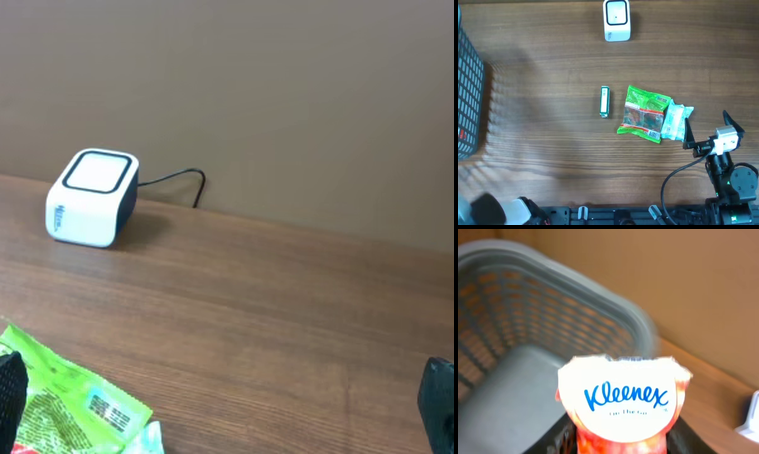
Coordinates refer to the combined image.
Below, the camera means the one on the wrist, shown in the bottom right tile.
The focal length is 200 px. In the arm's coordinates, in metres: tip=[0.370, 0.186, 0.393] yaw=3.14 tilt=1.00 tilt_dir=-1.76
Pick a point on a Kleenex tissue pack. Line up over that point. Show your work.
Kleenex tissue pack: at (625, 397)
Going straight down, the gripper lands at: (620, 413)
Gap right in the image ≈ -0.008 m, ignoring height (the point only appears right of the landing spot because of the viewpoint)
Gap up in the image ≈ -0.001 m
Image right, in the arm's axes = (cos(yaw), sin(yaw)) = (cos(3.14), sin(3.14)) = (-1.000, 0.002)
Image up, in the arm's axes = (-sin(yaw), cos(yaw)) = (-0.002, -1.000)
Move = gap right × image right + gap up × image up = -0.008 × (-1.000, 0.002) + (-0.001) × (-0.002, -1.000) = (0.008, 0.001) m
Goal = tip + move = (0.370, 0.186) + (0.008, 0.001) = (0.378, 0.187) m
Distance to move = √(0.008² + 0.001²) = 0.008 m
Lined up to begin with (within 0.02 m)? 0.008 < 0.02, so yes
